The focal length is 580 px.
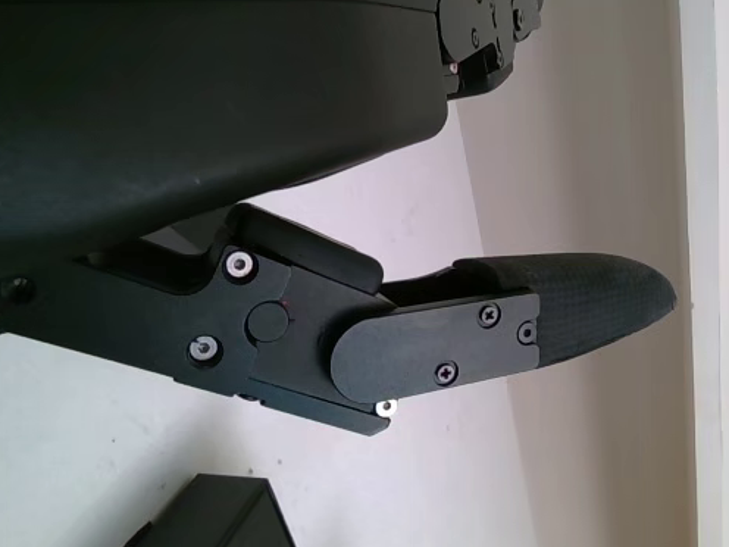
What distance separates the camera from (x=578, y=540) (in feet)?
1.69

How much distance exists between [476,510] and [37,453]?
1.029ft

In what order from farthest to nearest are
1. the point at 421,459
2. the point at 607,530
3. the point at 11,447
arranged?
1. the point at 607,530
2. the point at 421,459
3. the point at 11,447

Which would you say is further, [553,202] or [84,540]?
[553,202]

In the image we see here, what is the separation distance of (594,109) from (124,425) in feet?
1.01

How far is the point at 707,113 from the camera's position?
0.965 ft

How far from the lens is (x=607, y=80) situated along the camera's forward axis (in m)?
0.33

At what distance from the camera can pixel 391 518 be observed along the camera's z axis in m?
0.29

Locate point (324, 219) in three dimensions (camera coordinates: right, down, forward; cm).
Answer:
(-1.7, -2.3, 24.6)

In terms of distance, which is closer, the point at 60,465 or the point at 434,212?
the point at 60,465

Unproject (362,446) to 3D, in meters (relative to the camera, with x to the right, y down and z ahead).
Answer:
(-0.001, 0.079, 0.267)

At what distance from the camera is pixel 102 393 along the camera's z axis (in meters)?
0.16

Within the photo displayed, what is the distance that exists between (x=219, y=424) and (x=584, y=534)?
44.1cm

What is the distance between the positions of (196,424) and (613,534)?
452 mm

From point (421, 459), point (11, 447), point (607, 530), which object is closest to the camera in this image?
point (11, 447)

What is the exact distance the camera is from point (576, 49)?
332 millimetres

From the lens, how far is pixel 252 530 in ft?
0.54

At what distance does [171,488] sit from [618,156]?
309mm

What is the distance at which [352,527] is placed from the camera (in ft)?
0.85

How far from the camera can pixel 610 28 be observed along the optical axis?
0.32 meters

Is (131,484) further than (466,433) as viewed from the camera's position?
No

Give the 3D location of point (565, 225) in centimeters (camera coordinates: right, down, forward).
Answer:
(13.8, -3.3, 38.7)

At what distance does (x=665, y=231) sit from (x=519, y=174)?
0.328 feet
